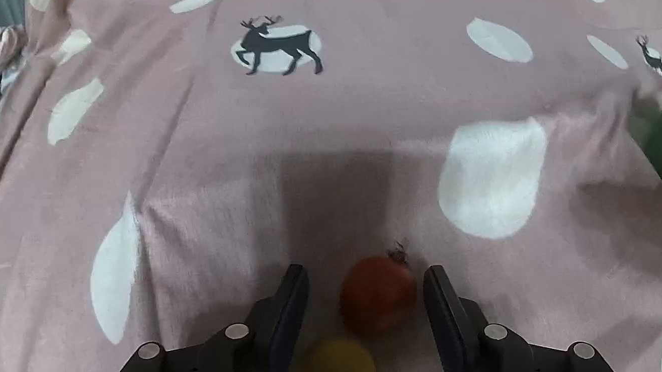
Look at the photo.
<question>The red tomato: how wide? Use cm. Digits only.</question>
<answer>2.9</answer>
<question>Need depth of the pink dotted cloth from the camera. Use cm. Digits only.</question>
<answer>17.8</answer>
